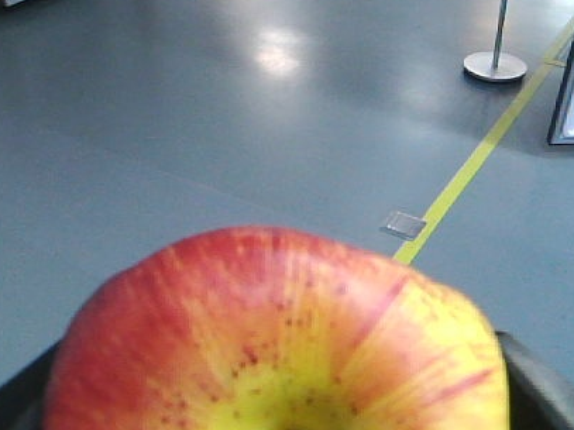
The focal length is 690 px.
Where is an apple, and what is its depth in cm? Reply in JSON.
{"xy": [272, 396], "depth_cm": 8.8}
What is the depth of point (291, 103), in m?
2.825
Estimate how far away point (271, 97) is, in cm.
285.9
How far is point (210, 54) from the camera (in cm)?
321.8
